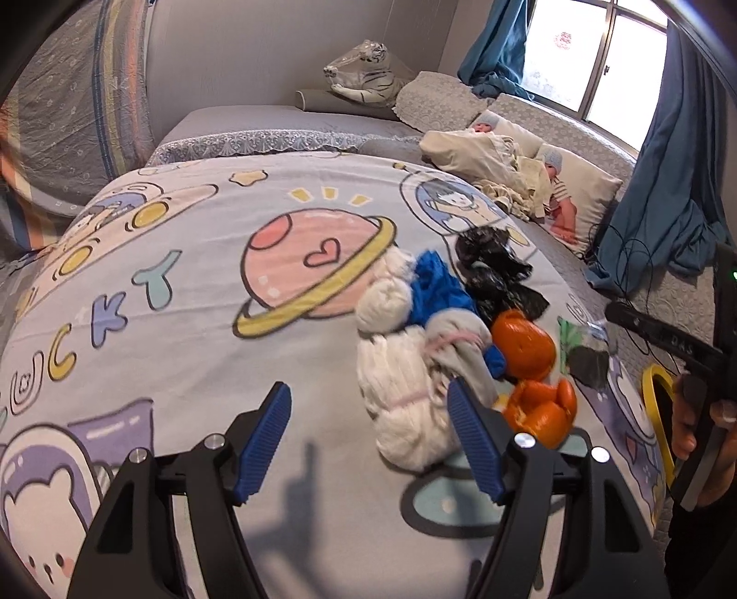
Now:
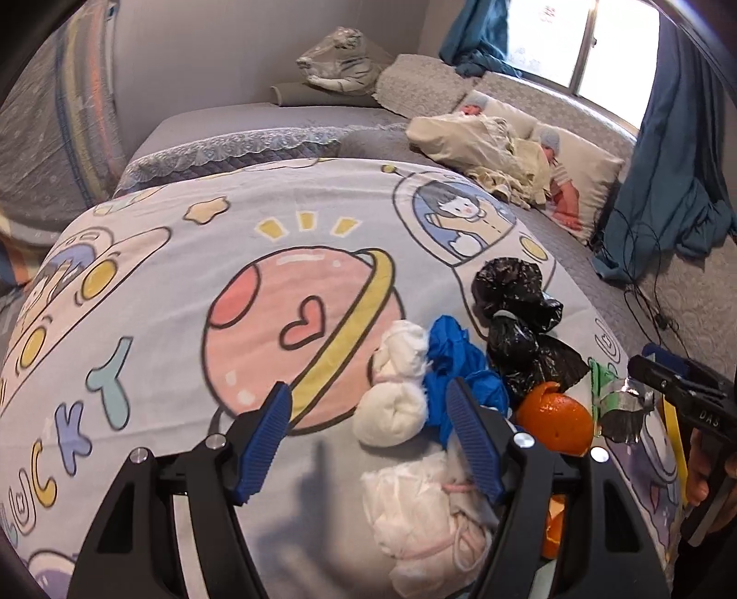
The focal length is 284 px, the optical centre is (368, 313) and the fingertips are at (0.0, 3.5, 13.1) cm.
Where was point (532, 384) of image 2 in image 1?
[500, 311]
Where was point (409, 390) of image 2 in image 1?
[399, 283]
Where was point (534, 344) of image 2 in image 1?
[503, 286]
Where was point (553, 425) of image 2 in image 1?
[517, 339]
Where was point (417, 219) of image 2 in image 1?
[418, 202]
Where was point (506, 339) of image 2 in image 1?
[480, 277]
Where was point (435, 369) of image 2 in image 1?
[419, 281]
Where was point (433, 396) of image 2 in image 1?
[418, 299]
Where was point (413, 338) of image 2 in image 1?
[404, 255]
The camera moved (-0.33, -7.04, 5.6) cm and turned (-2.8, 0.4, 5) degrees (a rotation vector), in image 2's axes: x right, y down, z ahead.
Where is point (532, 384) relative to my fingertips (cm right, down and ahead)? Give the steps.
In image 1: (500, 311)
Lens distortion: too large to triangulate
Depth ≈ 16.9 cm
Right of the camera ≈ 11.3 cm
Down from the camera ≈ 4.9 cm
Offset = (right, down, depth) - fingertips = (11.3, 4.9, 16.9) - (0.0, 3.5, 13.1) = (11.3, 1.4, 3.8) cm
If I closed now, would that point be between the fingertips? no
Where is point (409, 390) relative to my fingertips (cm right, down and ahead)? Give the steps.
In image 1: (399, 283)
Lens distortion: small
Without the rotation = (399, 283) rotated by (2.8, -0.4, -5) degrees = (394, 266)
Shift in y = 266 - 390 = -124 px
Pixels from centre = 266 - 313 = -47 px
Depth = (focal length * move down - pixels from centre * move ahead) / shift = (284 * (-7.04) - (-47) * 5.6) / (-124) = (-1999.36 - (-263.2)) / (-124) = -1736.16 / (-124) = 14.0 cm
Right of the camera = (x - centre x) * depth / focal length = (409 - 368) * 14.0 / 284 = 2.0 cm
Down from the camera = (y - centre y) * depth / focal length = (390 - 313) * 14.0 / 284 = 3.8 cm
Offset = (right, down, depth) - fingertips = (2.0, 3.8, 14.0) - (0.0, 3.5, 13.1) = (2.0, 0.3, 0.9) cm
If I closed now, would that point be between the fingertips? maybe
